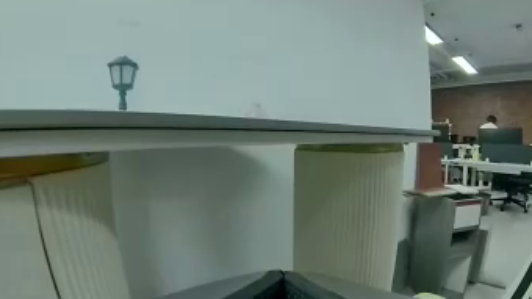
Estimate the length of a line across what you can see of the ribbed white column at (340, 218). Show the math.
Actual size ~ 24.9 cm
Edge pixels: (294, 218), (399, 218)
Size in the image = 399 - 294 = 105 px
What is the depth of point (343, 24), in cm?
100.9
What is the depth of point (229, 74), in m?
0.723
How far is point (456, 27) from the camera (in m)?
2.826
